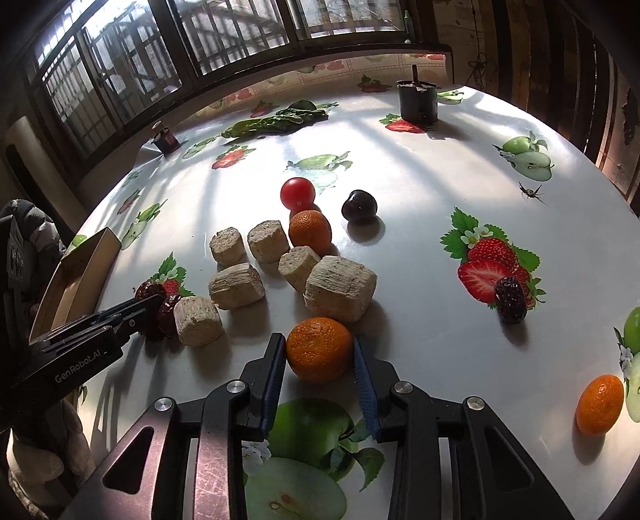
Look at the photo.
How far into the scene is the black pot at 418,100, counting from the camera? Report lengths in centimetres.
Approximately 23.8 centimeters

Report the point-to-point distance between the cherry tomato at 297,193 and the date at 510,299. Report lengths in centimetres.
Approximately 16.0 centimeters

How far into the scene is the date at 510,299, counting from the camera? Report lengths in centimetres.
Approximately 9.7 centimeters

The cherry tomato at 297,193 — depth? Report lengths in centimetres.
Approximately 18.0 centimeters

When you look at this picture and think about how far things are from the camera, which would you say is nearer, the dark cherry at 359,205 or the small orange at 319,349?
The small orange

